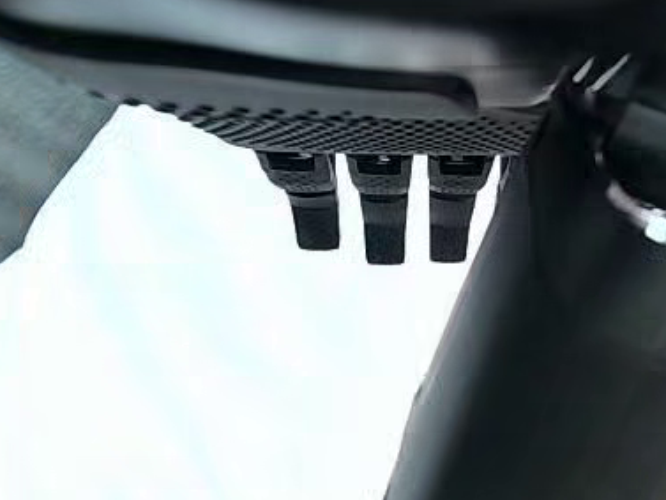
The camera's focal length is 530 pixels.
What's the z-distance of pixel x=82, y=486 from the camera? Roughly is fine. 15 inches
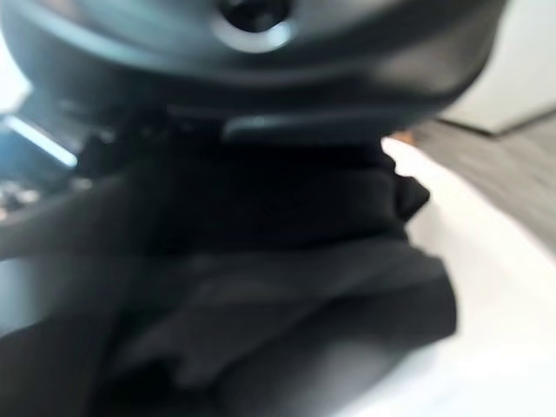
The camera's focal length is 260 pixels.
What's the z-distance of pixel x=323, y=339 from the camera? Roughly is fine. 3 inches
